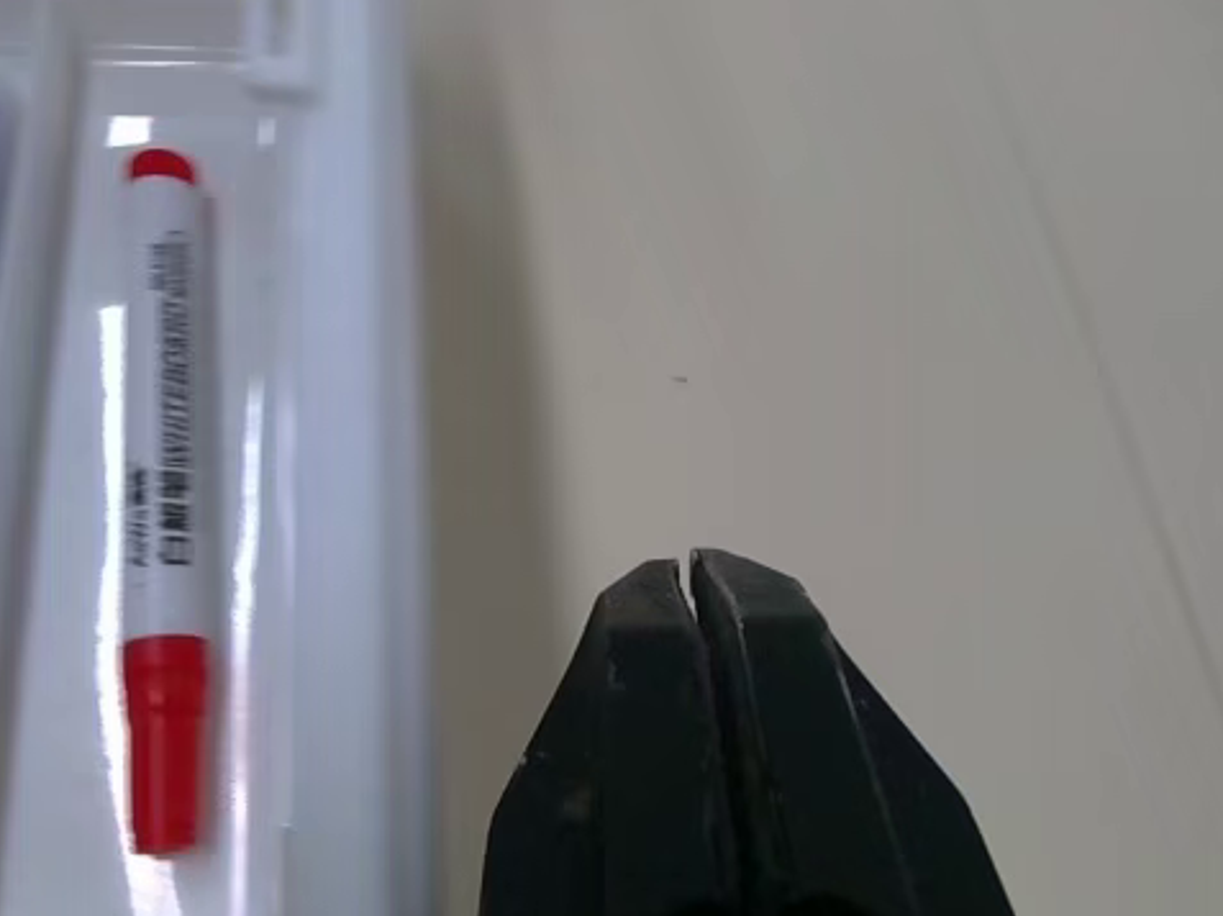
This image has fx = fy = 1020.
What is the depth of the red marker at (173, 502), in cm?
15.9
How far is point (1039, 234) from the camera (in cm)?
24.5
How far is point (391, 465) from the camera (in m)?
0.078
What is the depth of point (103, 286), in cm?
19.2
